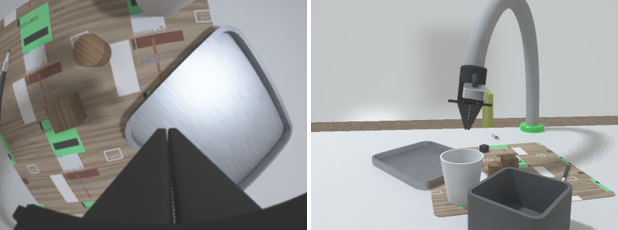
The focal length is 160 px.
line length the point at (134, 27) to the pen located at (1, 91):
21.5 centimeters
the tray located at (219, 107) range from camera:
20.1 centimeters
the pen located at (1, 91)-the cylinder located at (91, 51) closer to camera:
the cylinder
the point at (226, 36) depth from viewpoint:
17.4 centimeters
